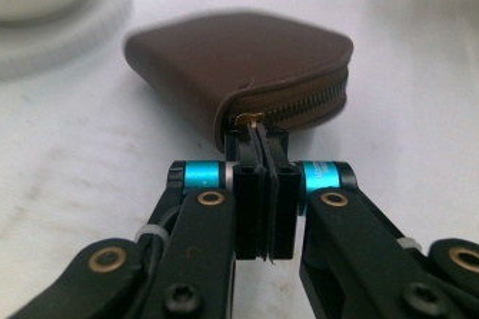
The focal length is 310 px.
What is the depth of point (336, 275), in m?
0.06
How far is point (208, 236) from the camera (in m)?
0.06
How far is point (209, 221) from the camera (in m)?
0.07
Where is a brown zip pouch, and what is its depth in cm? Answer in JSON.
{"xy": [239, 66], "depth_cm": 13.5}
